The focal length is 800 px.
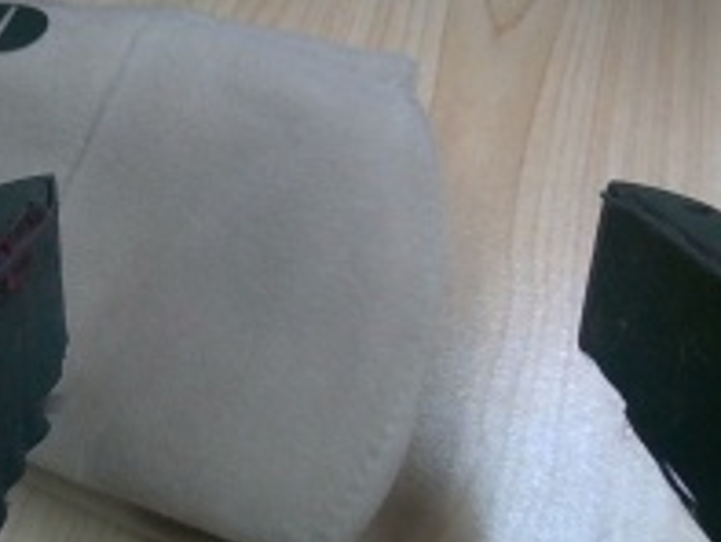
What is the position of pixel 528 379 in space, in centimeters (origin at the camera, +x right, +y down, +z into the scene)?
(2.7, 1.8, 13.9)

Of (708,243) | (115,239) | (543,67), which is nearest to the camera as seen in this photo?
(708,243)

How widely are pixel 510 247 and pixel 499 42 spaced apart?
54 mm

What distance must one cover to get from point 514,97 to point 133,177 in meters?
0.090

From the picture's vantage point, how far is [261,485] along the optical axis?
11.5cm

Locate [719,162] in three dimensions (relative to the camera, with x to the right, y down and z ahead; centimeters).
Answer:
(7.2, -2.2, 17.1)

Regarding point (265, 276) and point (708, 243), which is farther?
point (265, 276)

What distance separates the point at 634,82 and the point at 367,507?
11.3 cm

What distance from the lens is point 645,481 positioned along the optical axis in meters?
0.134

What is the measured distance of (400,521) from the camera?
0.124m

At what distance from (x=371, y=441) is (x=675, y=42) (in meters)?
0.125

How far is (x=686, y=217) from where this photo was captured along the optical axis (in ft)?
0.298

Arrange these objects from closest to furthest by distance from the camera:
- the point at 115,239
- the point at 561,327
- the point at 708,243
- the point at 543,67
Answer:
1. the point at 708,243
2. the point at 115,239
3. the point at 561,327
4. the point at 543,67

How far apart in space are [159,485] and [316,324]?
33mm

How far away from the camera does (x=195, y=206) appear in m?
0.126

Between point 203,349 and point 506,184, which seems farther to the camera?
point 506,184

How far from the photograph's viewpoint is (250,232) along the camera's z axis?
12.6 centimetres

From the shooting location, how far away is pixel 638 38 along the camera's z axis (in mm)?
187

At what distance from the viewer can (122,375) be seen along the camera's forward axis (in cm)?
10.6

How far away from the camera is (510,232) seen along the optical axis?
154 millimetres

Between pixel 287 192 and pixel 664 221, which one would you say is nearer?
pixel 664 221

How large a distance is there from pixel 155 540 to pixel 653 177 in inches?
4.59

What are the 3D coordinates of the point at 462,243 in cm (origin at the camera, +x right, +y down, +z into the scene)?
(1.8, -0.5, 15.1)
